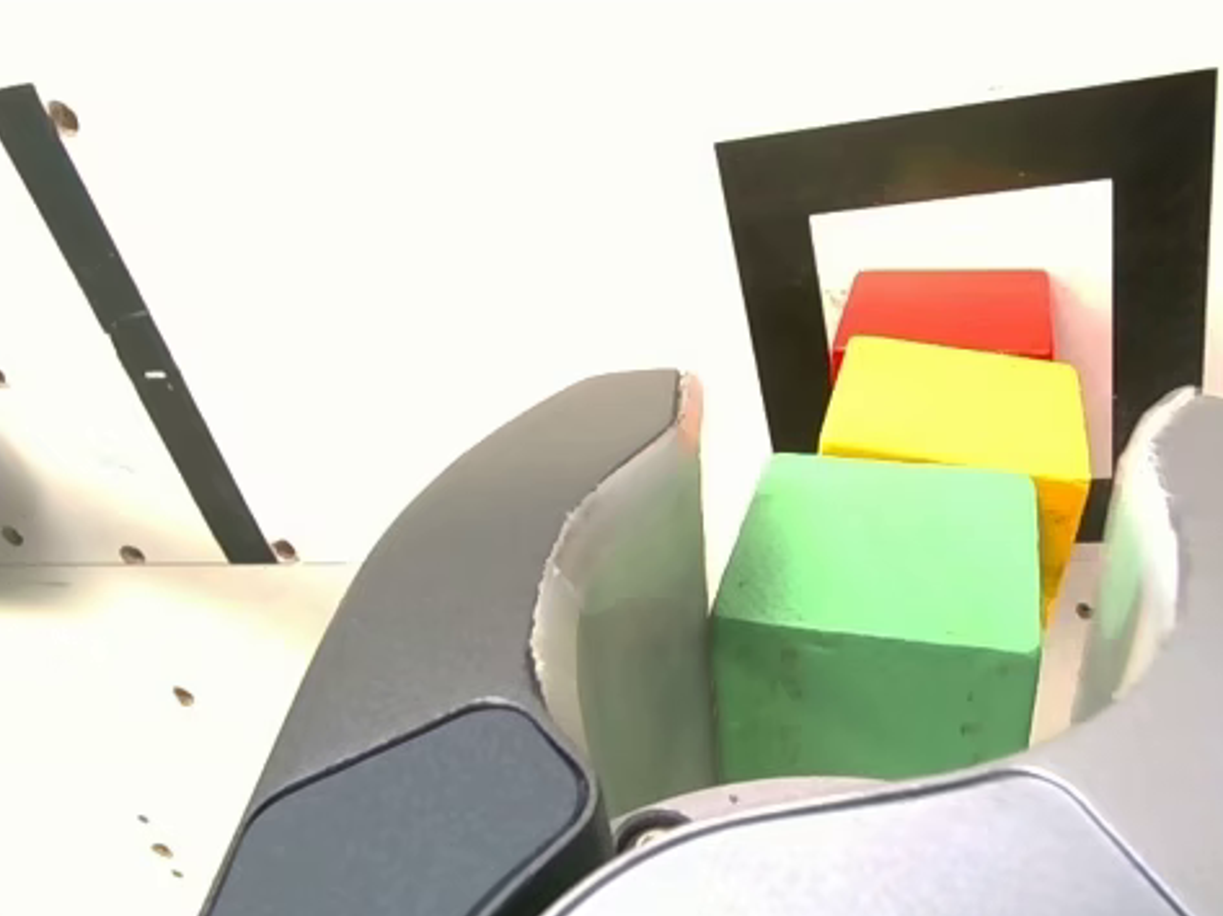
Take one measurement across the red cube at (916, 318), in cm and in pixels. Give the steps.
Actual size: about 4.2 cm
Endpoints: (838, 327), (1049, 305)
Size in pixels = sqrt((1049 - 838)^2 + (327 - 305)^2) = 212 px
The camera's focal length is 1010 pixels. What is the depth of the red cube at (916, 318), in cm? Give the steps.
Distance = focal length * actual size / size in pixels = 1010 * 4.2 / 212 = 20.0 cm
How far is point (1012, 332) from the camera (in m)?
0.19
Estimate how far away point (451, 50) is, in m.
0.22
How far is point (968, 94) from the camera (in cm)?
19.8
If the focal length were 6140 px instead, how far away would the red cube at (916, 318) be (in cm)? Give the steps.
Distance = focal length * actual size / size in pixels = 6140 * 4.2 / 212 = 121.6 cm
